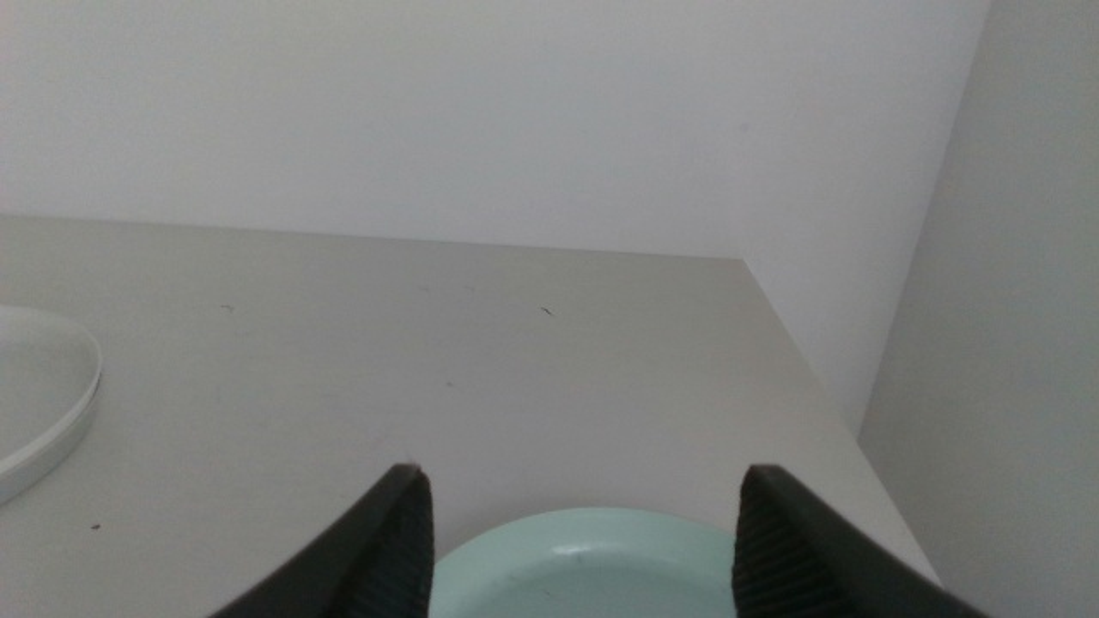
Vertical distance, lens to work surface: 0.245 m
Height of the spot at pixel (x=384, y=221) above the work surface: 0.016 m
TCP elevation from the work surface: 0.163 m
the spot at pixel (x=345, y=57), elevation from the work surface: 0.145 m
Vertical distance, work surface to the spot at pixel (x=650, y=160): 0.082 m
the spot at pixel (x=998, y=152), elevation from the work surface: 0.120 m
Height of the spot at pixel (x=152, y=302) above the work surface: 0.000 m
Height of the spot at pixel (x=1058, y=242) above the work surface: 0.086 m
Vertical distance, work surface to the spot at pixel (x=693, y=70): 0.153 m
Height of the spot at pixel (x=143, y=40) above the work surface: 0.146 m
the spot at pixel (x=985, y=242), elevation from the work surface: 0.057 m
